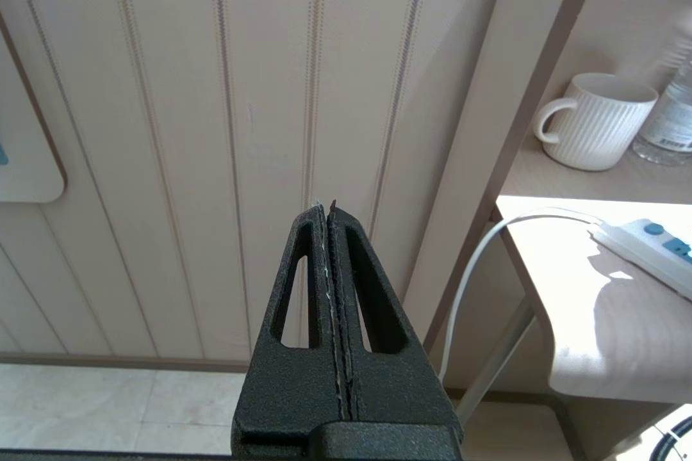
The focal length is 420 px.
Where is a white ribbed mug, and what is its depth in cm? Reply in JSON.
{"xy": [608, 103], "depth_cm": 50.1}
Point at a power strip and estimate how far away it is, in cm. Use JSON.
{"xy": [639, 241], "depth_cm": 42.9}
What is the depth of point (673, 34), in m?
0.512
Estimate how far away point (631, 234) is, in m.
0.438
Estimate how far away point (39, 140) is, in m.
0.572
